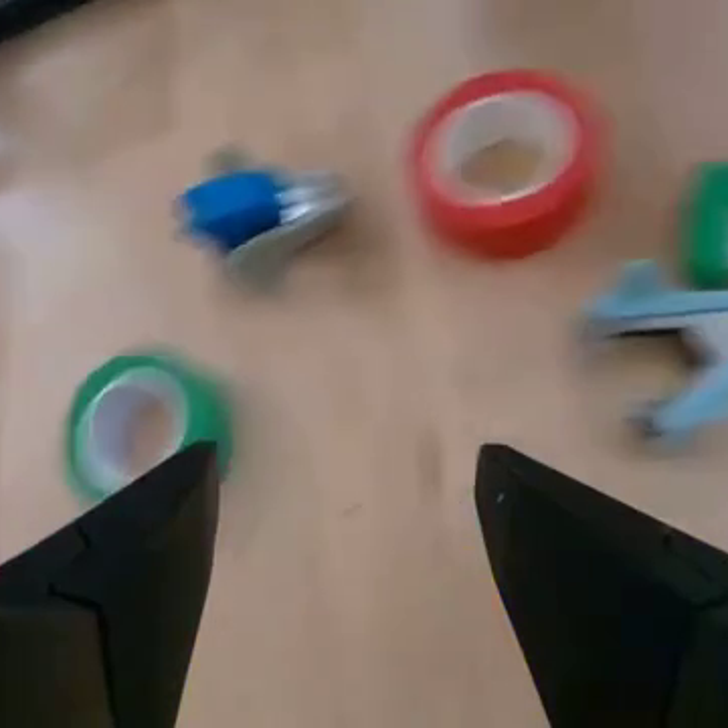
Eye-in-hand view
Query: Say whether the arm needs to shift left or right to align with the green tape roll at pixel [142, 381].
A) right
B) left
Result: B
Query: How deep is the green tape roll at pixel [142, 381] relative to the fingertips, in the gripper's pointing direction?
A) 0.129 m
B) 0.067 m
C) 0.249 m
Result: A
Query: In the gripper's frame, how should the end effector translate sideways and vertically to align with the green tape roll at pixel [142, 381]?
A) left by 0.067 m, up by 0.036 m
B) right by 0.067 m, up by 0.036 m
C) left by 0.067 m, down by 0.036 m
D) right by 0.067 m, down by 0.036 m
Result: C
